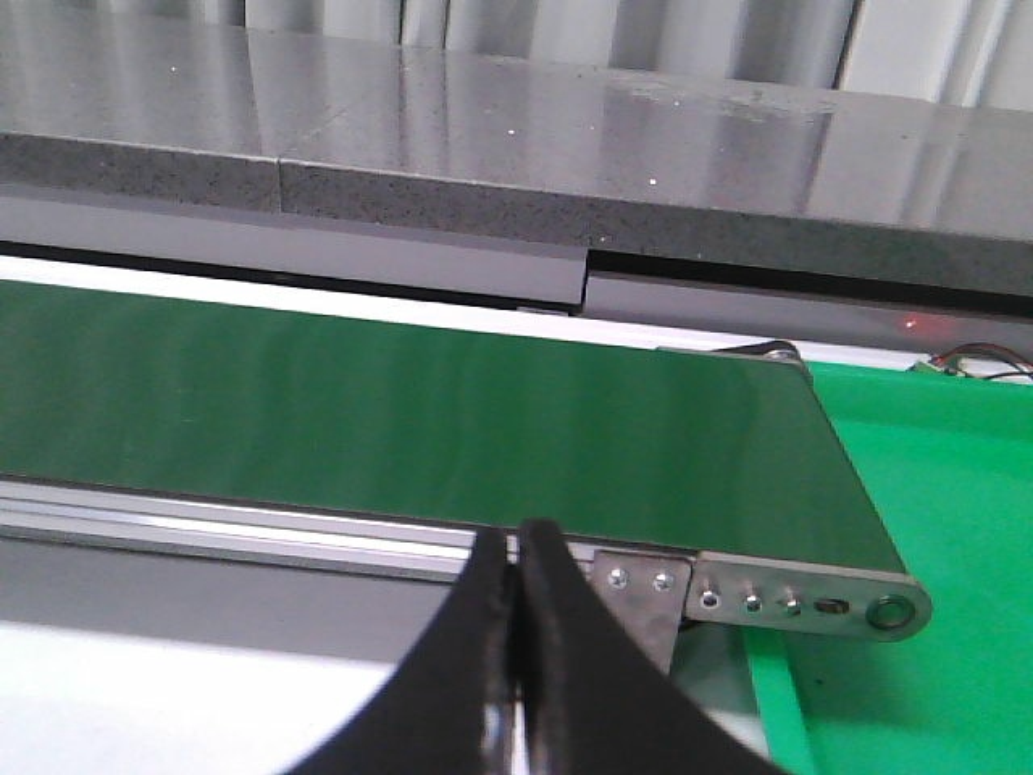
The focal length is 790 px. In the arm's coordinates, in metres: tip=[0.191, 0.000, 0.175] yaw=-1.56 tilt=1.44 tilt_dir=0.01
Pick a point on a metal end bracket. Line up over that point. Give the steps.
Metal end bracket: pixel (775, 599)
Where the gripper would land: below the picture
Error right in the picture ~ 0.091 m
Error up in the picture ~ 0.117 m
Picture right, in the arm's axes = (cos(yaw), sin(yaw)) = (cos(-1.56), sin(-1.56)) = (0.011, -1.000)
Picture up, in the arm's axes = (-sin(yaw), cos(yaw)) = (1.000, 0.011)
Move = error right * picture right + error up * picture up = 0.091 * (0.011, -1.000) + 0.117 * (1.000, 0.011) = (0.118, -0.090) m
Target = tip + move = (0.191, 0.000) + (0.118, -0.090) = (0.309, -0.090) m
Distance to move = sqrt(0.118**2 + (-0.090)**2) = 0.148 m
Lined up already (within 0.02 m)? 0.148 >= 0.02, so no
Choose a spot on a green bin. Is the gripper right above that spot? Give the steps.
Green bin: pixel (920, 486)
Where the gripper would land: below the picture
Error right in the picture ~ 0.227 m
Error up in the picture ~ 0.273 m
Picture right, in the arm's axes = (cos(yaw), sin(yaw)) = (cos(-1.56), sin(-1.56)) = (0.011, -1.000)
Picture up, in the arm's axes = (-sin(yaw), cos(yaw)) = (1.000, 0.011)
Move = error right * picture right + error up * picture up = 0.227 * (0.011, -1.000) + 0.273 * (1.000, 0.011) = (0.275, -0.224) m
Target = tip + move = (0.191, 0.000) + (0.275, -0.224) = (0.466, -0.224) m
Distance to move = sqrt(0.275**2 + (-0.224)**2) = 0.355 m
Lined up (within 0.02 m)? 0.355 >= 0.02, so no
